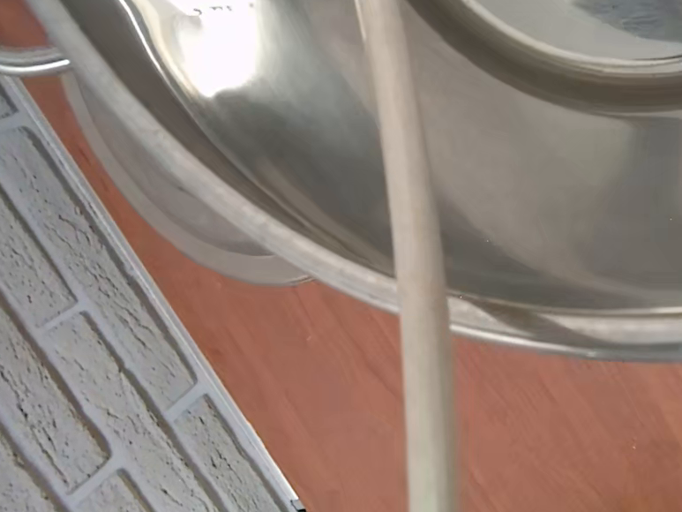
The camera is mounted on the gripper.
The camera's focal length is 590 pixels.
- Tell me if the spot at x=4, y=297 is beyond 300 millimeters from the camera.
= Yes.
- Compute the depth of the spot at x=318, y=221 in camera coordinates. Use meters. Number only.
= 0.141
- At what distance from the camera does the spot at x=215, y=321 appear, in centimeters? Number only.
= 47.0
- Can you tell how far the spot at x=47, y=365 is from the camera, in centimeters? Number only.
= 50.3
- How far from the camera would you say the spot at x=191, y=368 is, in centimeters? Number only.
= 57.4
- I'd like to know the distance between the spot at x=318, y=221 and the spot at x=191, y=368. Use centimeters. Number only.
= 46.2
